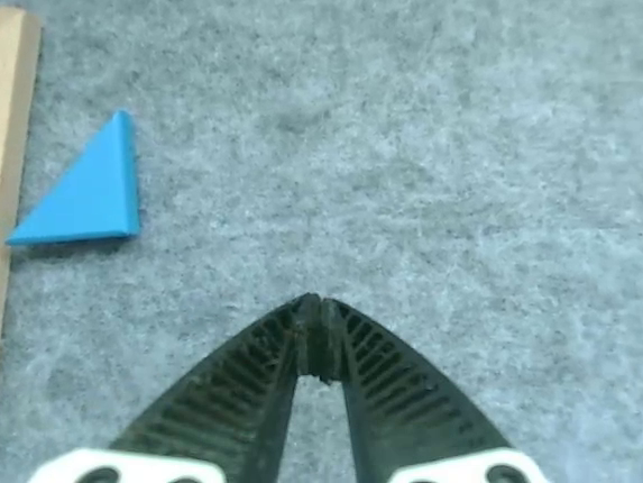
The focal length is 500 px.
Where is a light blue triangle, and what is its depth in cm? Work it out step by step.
Position in the image: (92, 204)
Edge pixels: (64, 175), (134, 235)
Span in pixels = sqrt((134 - 64)^2 + (235 - 175)^2) = 92 px
True span ≈ 2.5 cm
Distance = focal length * true span / span in pixels = 500 * 2.5 / 92 = 13.6 cm
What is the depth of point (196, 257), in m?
0.145
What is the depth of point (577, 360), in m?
0.142
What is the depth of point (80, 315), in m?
0.144
